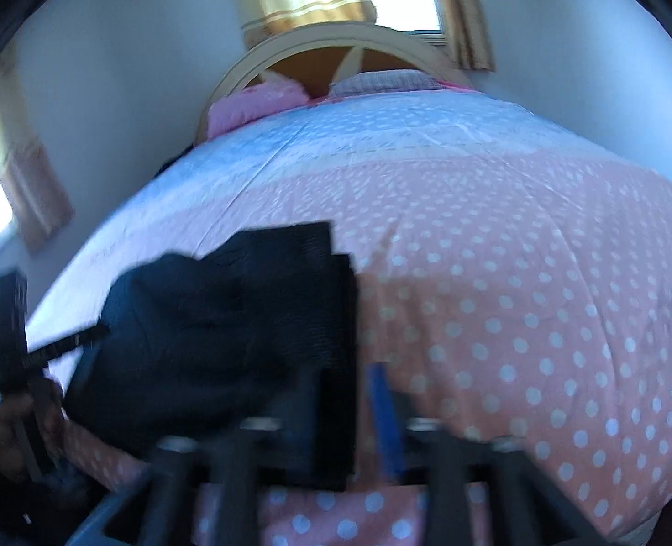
<question>Estimate the camera's range to the spot at pixel (369, 328). (in cm)</question>
<answer>Roughly 16.3 centimeters.</answer>
<question>Measure the spot at pixel (229, 168) to the spot at pixel (212, 173), straight line. (in cm)</question>
<answer>Roughly 5.9 centimeters.</answer>
<question>Estimate the real-world distance between the spot at pixel (252, 151) and the spot at pixel (522, 318). (in cm)</question>
<answer>Roughly 75.4 centimeters.</answer>
